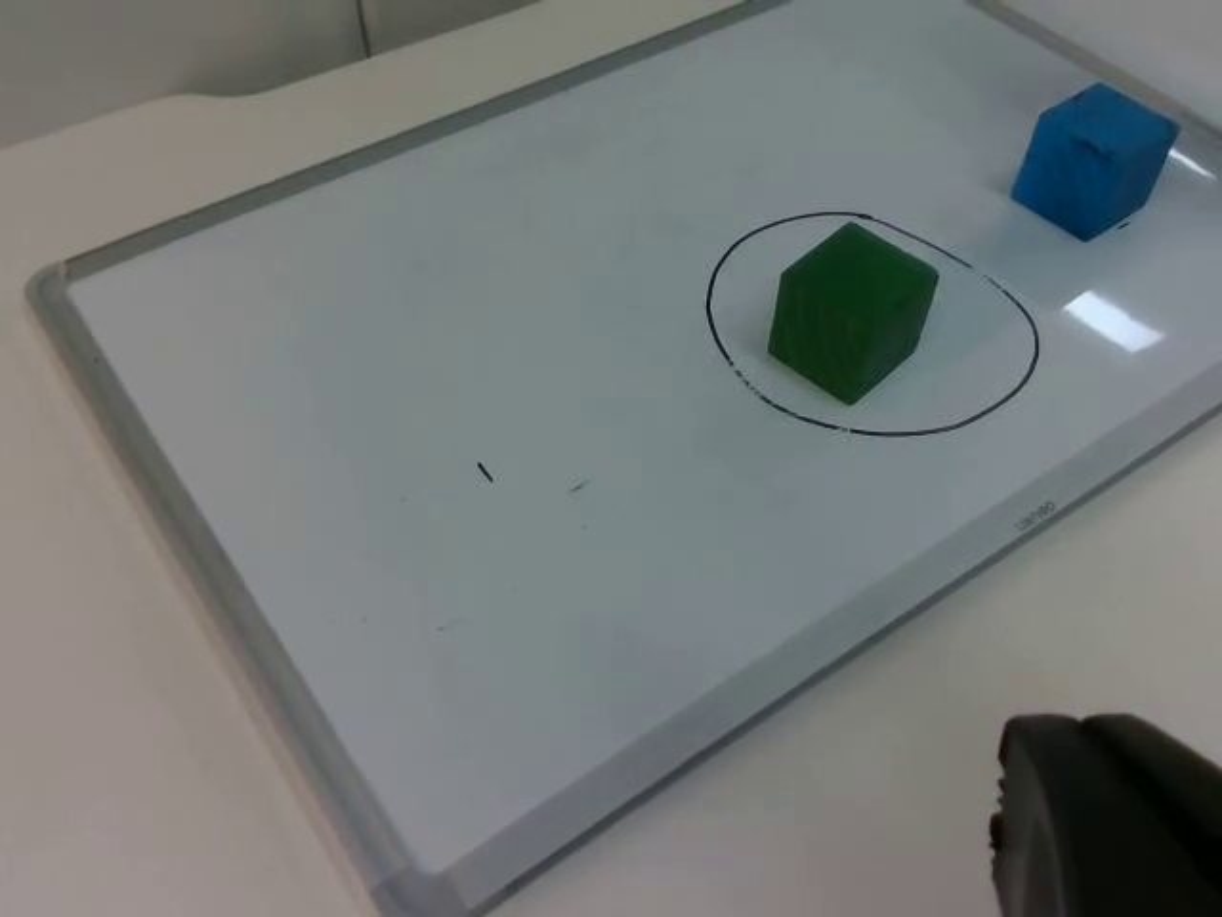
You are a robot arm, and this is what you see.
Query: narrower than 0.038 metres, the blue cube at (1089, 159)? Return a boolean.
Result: false
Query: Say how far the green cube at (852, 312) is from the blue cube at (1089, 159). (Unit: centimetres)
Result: 17.4 centimetres
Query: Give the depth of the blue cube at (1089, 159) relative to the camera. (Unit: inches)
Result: 22.3 inches
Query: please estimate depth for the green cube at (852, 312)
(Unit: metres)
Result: 0.486 metres
